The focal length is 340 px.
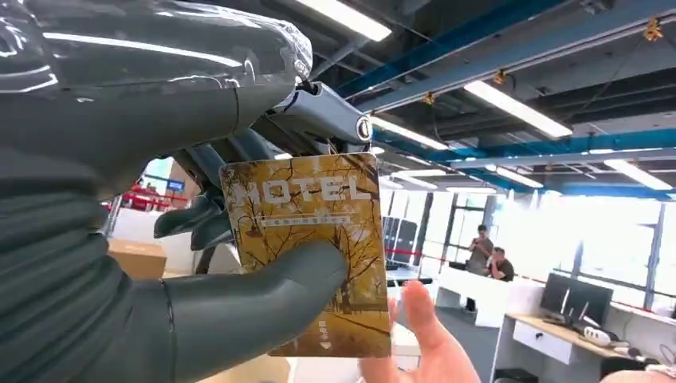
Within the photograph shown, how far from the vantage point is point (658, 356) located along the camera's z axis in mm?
1688

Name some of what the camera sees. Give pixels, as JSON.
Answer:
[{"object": "gold hotel card", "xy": [313, 228]}]

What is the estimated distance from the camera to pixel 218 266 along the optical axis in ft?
4.053
